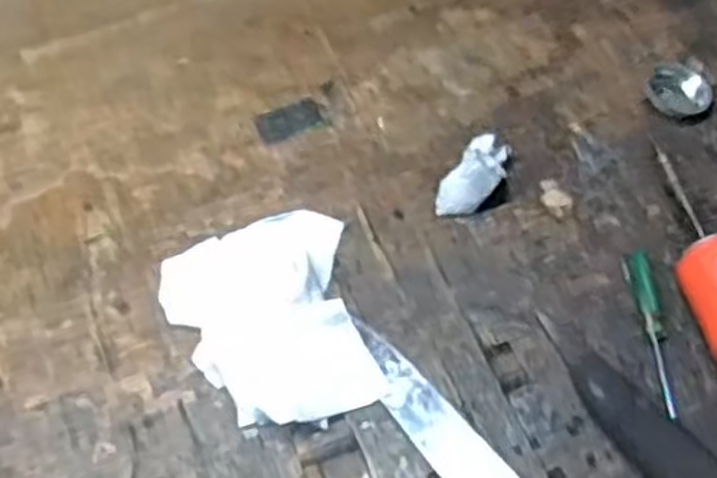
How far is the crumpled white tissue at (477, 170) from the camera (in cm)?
57.3
